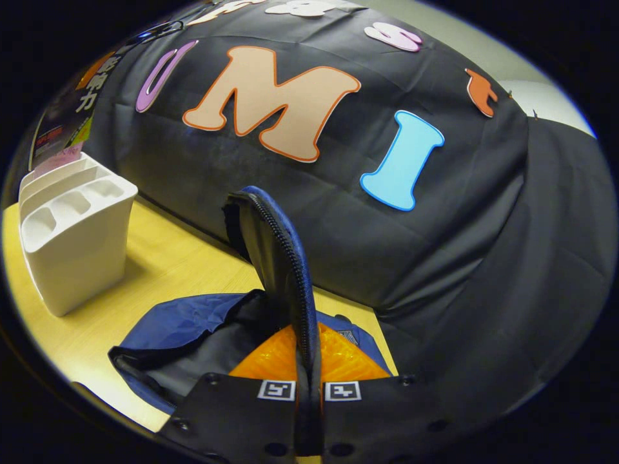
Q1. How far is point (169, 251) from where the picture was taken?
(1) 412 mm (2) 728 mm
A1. 1

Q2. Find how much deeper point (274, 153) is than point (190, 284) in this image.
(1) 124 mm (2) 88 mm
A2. 2

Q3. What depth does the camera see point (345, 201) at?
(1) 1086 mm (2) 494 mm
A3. 2

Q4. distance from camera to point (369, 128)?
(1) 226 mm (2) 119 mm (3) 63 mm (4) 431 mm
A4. 4

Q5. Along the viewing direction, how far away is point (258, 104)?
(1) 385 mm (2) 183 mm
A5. 1

